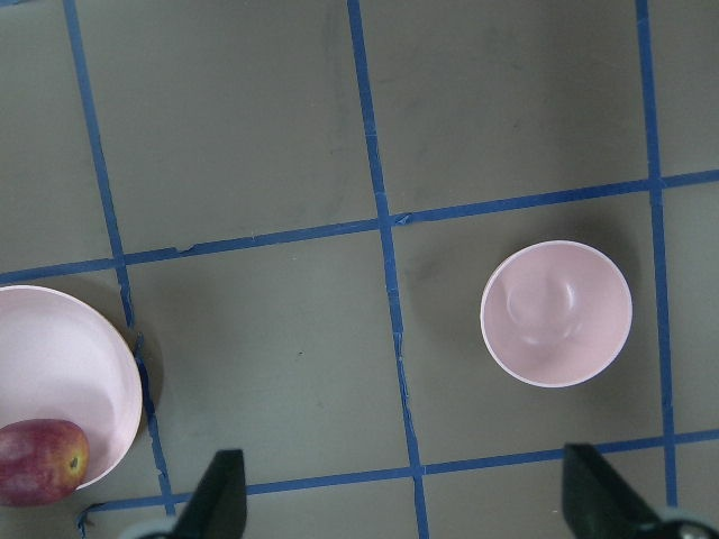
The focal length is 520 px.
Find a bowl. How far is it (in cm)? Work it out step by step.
Position in the image: (555, 314)
Edge pixels: (556, 240), (556, 386)
Apparent span = 386 - 240 = 146 px
Actual span ≈ 11.8 cm
Depth = focal length × actual span / apparent span = 520 × 11.8 / 146 = 42.0 cm
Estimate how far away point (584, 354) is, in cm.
43.4
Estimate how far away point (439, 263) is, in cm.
46.0
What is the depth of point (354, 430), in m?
0.487
